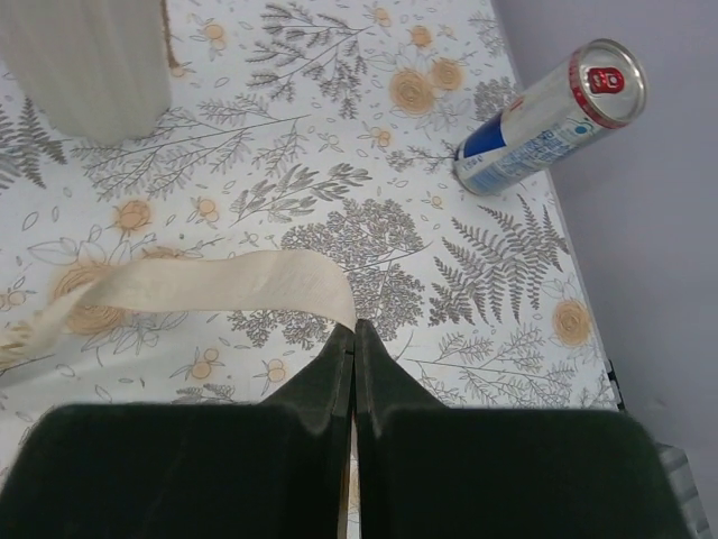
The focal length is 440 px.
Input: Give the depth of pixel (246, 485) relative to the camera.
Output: The depth is 1.2 in.
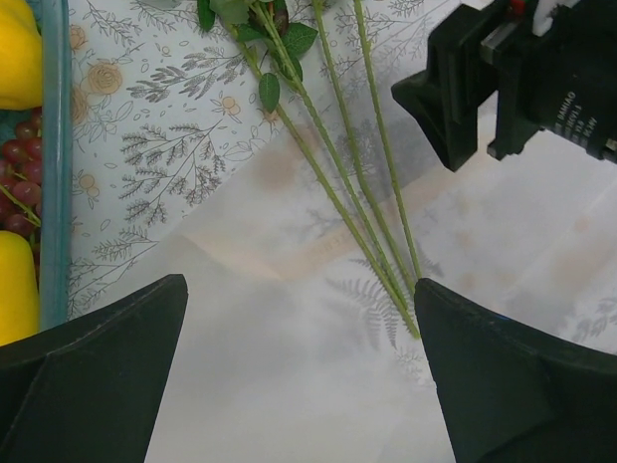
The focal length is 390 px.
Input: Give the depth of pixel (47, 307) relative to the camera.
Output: The depth is 10.0 in.
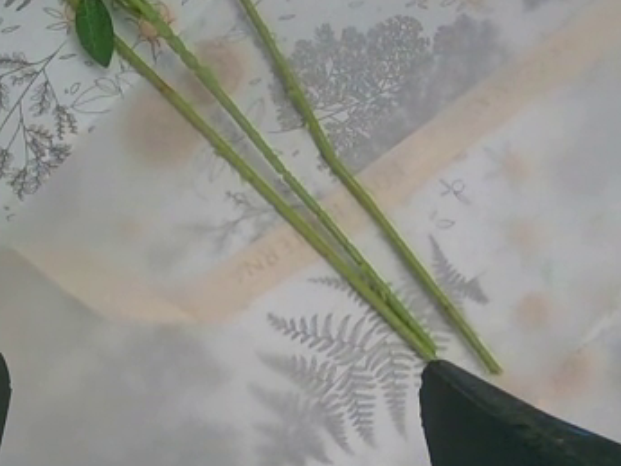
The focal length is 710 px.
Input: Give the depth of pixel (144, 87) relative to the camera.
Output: The depth is 13.9 in.
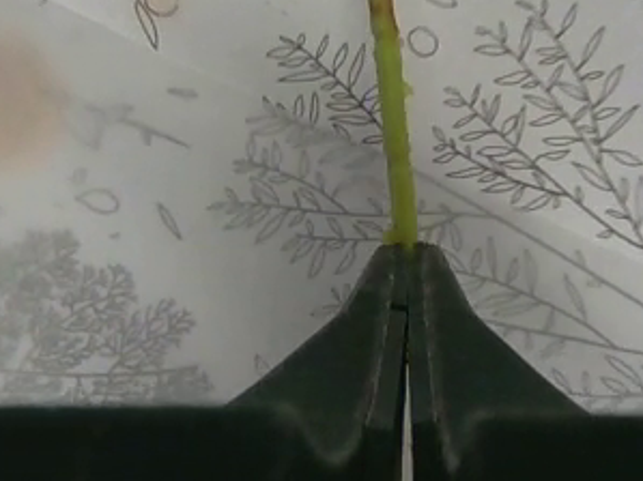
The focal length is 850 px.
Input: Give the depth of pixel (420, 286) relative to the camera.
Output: The depth is 4.8 in.
